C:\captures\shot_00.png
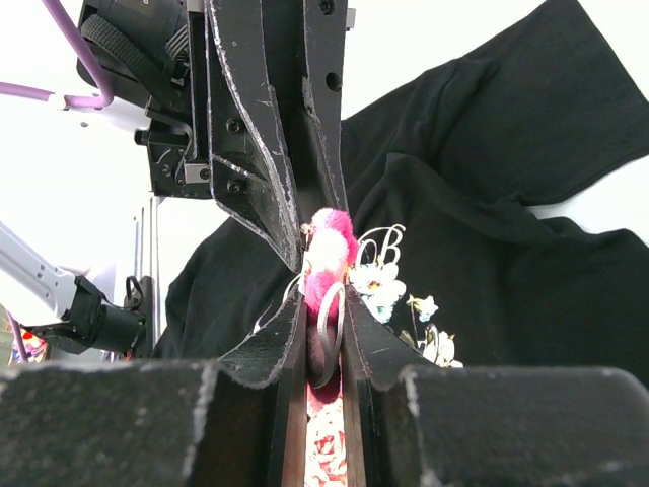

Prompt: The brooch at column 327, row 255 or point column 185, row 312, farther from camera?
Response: point column 185, row 312

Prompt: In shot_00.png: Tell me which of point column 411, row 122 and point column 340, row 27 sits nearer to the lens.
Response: point column 340, row 27

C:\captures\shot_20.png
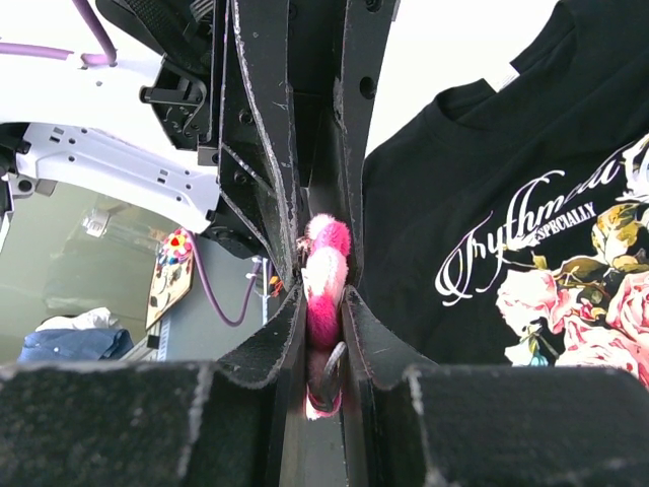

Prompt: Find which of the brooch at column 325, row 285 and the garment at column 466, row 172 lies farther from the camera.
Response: the garment

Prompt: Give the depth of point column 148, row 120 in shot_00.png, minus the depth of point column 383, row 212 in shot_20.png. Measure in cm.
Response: -18 cm

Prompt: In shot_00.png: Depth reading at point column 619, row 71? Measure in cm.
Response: 29 cm

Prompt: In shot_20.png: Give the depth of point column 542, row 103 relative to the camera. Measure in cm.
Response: 36 cm

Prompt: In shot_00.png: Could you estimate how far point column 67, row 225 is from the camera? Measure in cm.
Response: 79 cm

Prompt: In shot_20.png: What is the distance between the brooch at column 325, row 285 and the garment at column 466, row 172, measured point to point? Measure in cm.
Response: 32 cm

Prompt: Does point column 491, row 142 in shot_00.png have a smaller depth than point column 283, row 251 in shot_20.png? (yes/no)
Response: no

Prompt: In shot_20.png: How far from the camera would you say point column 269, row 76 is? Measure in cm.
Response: 15 cm

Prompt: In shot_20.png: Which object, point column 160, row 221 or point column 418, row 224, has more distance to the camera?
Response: point column 160, row 221

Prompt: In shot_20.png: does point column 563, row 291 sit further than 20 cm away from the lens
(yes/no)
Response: yes

